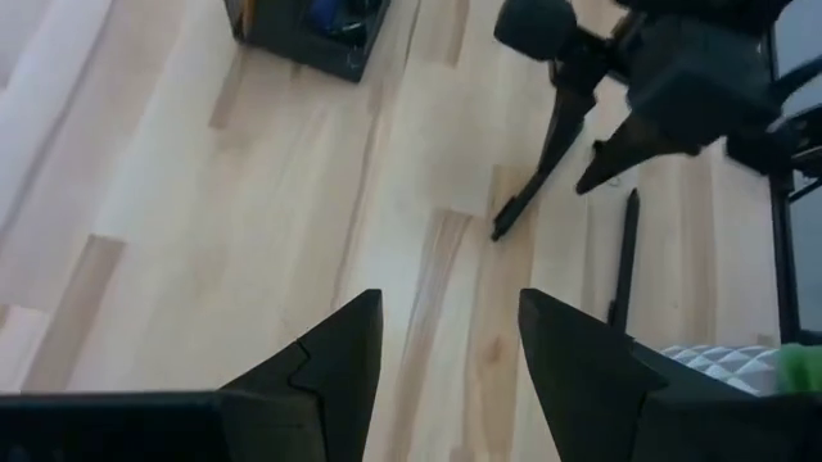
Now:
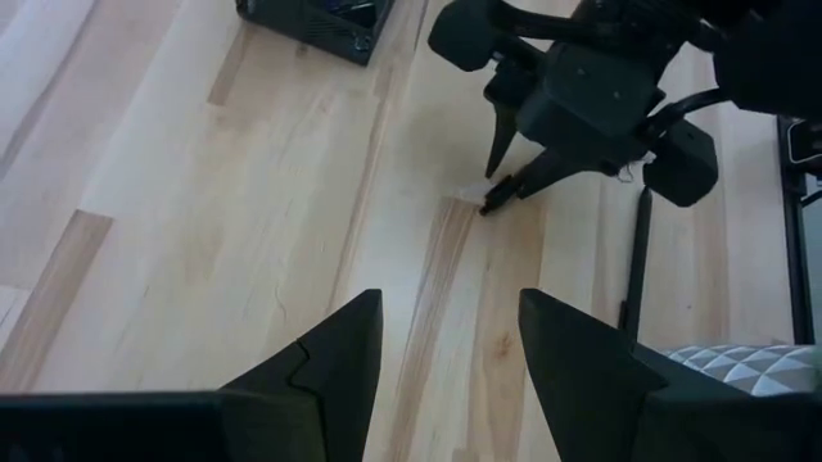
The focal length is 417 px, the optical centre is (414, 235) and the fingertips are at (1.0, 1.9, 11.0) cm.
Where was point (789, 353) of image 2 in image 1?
[759, 355]
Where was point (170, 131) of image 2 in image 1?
[175, 156]
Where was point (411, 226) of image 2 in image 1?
[405, 238]
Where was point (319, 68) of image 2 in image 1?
[313, 88]
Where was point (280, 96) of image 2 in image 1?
[277, 117]
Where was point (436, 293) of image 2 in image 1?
[430, 301]
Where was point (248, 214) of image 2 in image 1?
[250, 233]
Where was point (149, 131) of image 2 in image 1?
[155, 156]
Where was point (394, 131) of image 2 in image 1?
[387, 149]
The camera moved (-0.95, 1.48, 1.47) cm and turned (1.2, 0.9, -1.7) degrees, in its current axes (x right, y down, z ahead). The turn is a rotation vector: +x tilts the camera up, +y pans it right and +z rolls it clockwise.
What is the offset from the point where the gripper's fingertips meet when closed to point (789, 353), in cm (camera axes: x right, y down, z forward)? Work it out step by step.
Same point in image 1: (759, 355)
Lens distortion: small
Without the rotation = (759, 355) rotated by (-1.2, -0.9, 1.7) degrees = (746, 373)
Disparity in x = 746 - 789 = -43 px
Pixels from centre = 746 - 414 = 332 px
Depth = (focal length * move right - pixels from centre * move ahead) / disparity = (417 * (-0.95) - 332 * 1.47) / (-43) = (-396.15 - 488.04) / (-43) = -884.19 / (-43) = 20.6 cm
Right of the camera: about 18.8 cm
Down from the camera: about 5.9 cm
From the fingertips = (right, down, depth) - fingertips = (18.8, 5.9, 20.6) - (1.0, 1.9, 11.0) = (17.8, 4.0, 9.6) cm
Between the fingers? no
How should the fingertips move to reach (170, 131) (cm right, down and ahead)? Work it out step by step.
Same point in image 1: (175, 156)
Lens distortion: small
Without the rotation = (175, 156) rotated by (-1.2, -0.9, 1.7) degrees = (170, 157)
Disparity in y = 157 - 131 = 26 px
Pixels from centre = 157 - 235 = -78 px
Depth = (focal length * move down - pixels from centre * move ahead) / disparity = (417 * 1.48 - (-78) * 1.47) / 26 = (617.16 - (-114.66)) / 26 = 731.82 / 26 = 28.1 cm
Right of the camera: about -16.6 cm
Down from the camera: about -7.1 cm
From the fingertips = (right, down, depth) - fingertips = (-16.6, -7.1, 28.1) - (1.0, 1.9, 11.0) = (-17.6, -9.0, 17.1) cm
Between the fingers? no
